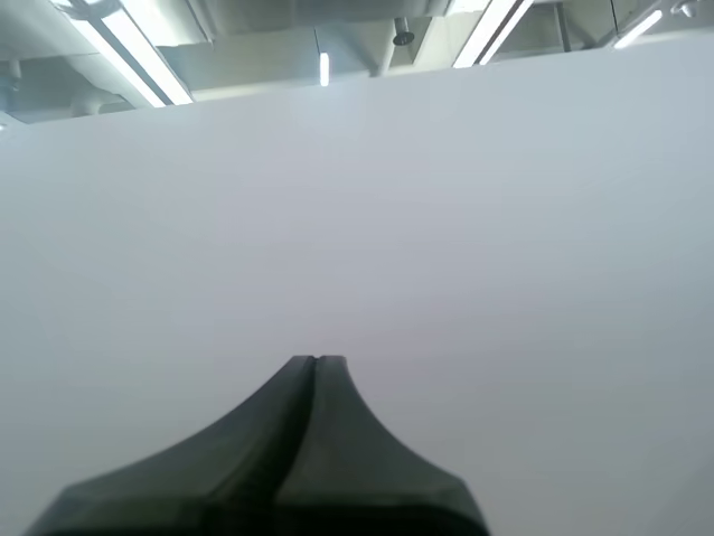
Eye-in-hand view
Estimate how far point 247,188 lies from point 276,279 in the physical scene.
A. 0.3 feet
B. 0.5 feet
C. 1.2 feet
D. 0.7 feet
A.
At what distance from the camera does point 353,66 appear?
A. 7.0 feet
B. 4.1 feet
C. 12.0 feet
C.
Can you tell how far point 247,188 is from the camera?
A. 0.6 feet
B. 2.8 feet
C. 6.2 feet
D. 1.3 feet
D.
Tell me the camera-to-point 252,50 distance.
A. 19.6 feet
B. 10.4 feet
B.
